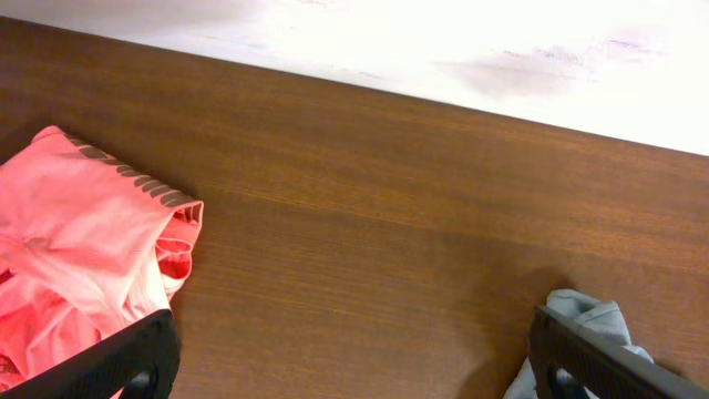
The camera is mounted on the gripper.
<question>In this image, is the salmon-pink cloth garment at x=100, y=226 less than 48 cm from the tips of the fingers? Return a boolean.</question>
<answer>True</answer>
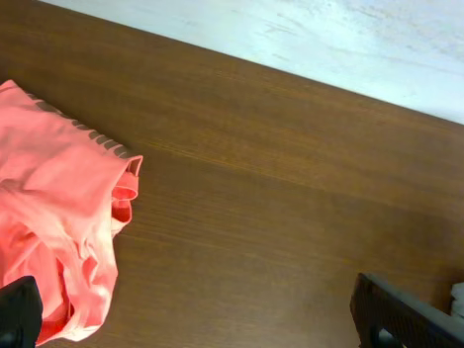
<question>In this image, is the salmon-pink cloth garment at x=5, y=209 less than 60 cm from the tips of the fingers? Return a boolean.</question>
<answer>True</answer>
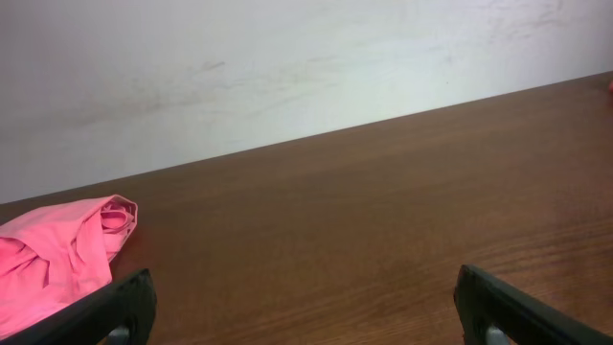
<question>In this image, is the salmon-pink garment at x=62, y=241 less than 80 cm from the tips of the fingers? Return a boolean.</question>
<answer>True</answer>
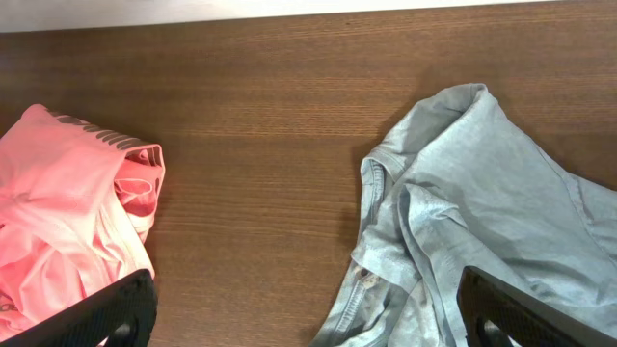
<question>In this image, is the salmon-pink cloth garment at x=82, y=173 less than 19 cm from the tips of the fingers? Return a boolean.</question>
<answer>False</answer>
